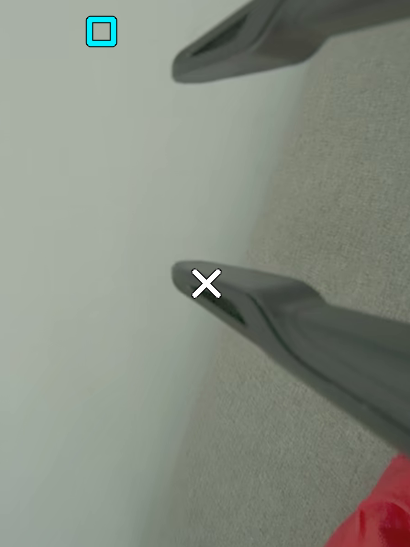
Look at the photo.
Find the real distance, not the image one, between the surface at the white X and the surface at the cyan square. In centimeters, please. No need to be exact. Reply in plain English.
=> Straight line: 49cm.
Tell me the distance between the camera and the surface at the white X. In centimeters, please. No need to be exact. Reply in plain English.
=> Close to 10cm.
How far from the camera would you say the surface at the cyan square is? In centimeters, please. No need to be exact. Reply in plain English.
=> 48cm.
